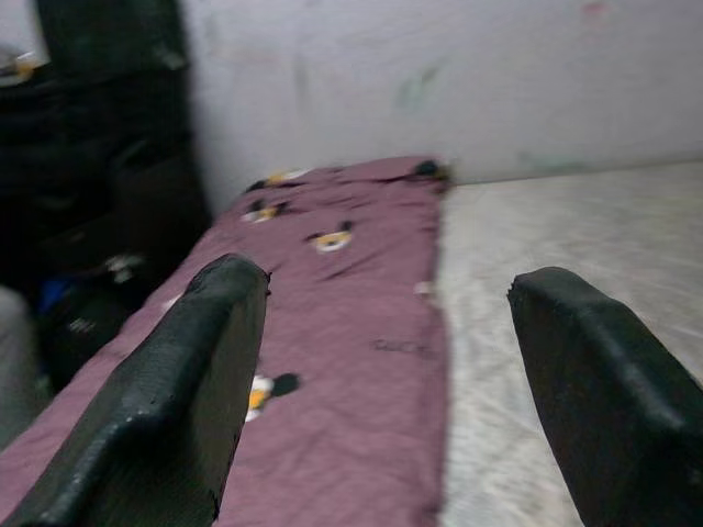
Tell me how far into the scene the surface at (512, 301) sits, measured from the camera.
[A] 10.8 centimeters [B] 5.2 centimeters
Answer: [A] 10.8 centimeters
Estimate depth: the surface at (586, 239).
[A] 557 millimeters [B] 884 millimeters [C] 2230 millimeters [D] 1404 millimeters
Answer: [B] 884 millimeters
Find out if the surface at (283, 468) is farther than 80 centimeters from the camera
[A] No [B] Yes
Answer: [A] No
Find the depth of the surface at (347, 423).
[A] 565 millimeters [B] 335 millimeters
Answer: [A] 565 millimeters
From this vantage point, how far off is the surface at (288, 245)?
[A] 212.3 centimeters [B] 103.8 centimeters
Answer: [B] 103.8 centimeters
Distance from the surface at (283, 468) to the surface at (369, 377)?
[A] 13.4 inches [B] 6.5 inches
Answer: [B] 6.5 inches
